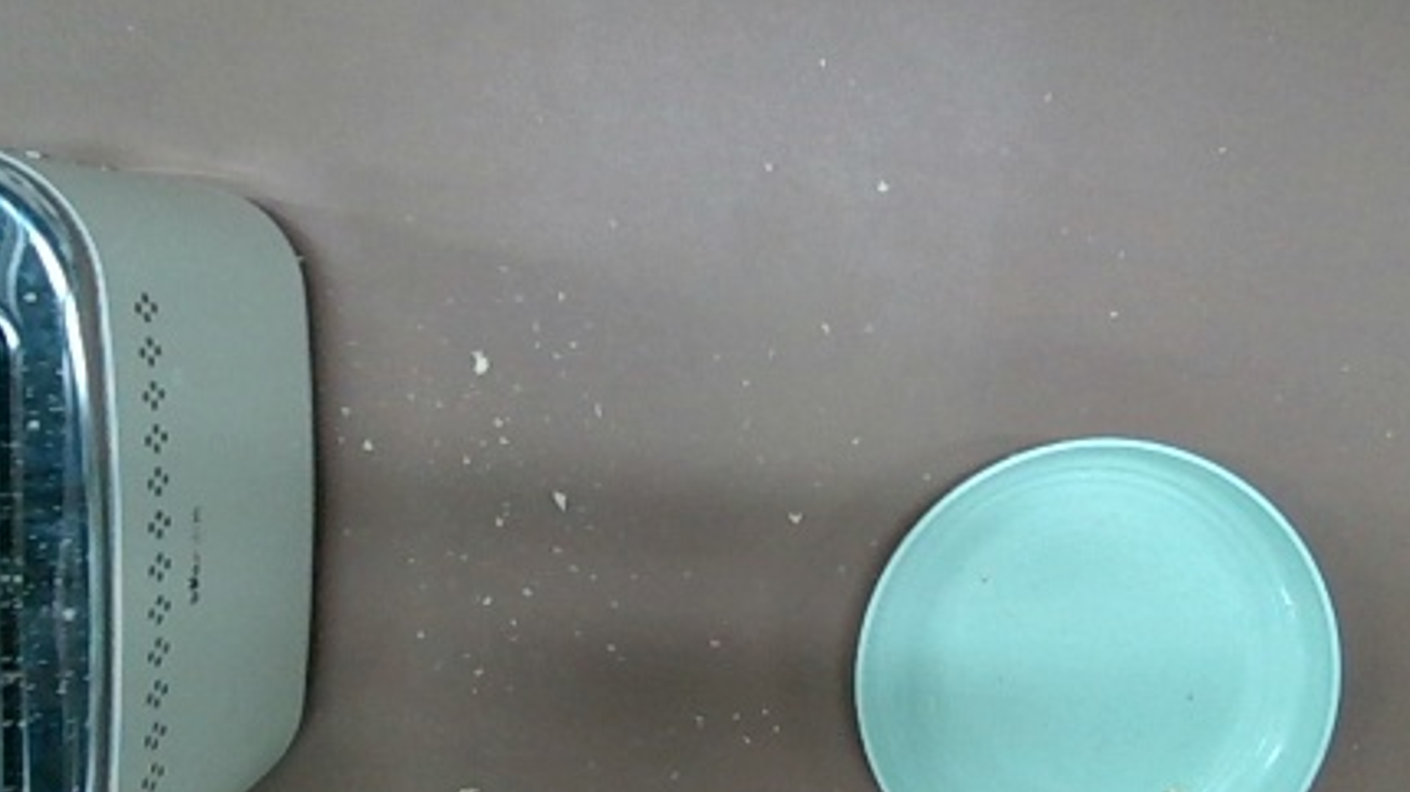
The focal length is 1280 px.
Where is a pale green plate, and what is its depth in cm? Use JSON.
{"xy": [1096, 642], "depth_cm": 53.5}
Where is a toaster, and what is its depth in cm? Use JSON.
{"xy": [31, 369], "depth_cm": 34.5}
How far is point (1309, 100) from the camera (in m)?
0.527
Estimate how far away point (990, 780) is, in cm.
53.7
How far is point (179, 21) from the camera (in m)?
0.519
